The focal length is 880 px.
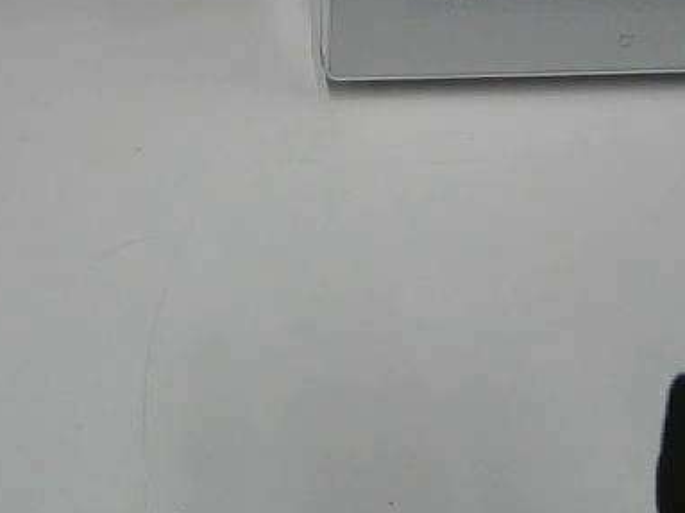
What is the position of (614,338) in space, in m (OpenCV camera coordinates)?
(0.134, 0.040, 0.442)

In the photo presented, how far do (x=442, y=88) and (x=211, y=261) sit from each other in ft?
0.634

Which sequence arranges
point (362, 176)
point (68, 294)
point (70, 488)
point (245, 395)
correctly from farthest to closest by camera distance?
point (362, 176) → point (68, 294) → point (245, 395) → point (70, 488)

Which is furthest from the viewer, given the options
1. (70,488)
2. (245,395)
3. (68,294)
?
(68,294)

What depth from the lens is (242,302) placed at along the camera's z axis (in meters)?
0.449

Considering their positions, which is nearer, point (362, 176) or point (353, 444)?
point (353, 444)

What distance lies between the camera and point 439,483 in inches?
15.40

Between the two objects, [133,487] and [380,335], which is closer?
[133,487]

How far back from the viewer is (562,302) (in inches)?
17.89

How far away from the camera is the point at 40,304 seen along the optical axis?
1.456ft

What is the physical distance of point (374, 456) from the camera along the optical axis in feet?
1.305

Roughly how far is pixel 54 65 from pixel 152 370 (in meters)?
0.245

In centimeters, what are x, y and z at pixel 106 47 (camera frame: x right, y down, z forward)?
(-15.4, -13.7, 57.3)

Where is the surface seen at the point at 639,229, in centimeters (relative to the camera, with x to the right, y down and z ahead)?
(16.1, -1.5, 48.7)

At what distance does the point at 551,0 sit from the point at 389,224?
161 mm

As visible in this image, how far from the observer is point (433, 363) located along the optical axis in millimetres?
430

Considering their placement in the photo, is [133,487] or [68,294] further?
[68,294]

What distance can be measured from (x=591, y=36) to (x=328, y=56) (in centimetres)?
15.7

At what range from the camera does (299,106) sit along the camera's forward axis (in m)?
0.543

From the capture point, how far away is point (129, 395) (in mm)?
413

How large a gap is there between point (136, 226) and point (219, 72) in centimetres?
13.4

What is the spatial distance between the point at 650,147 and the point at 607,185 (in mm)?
43

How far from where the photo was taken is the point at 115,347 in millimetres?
429
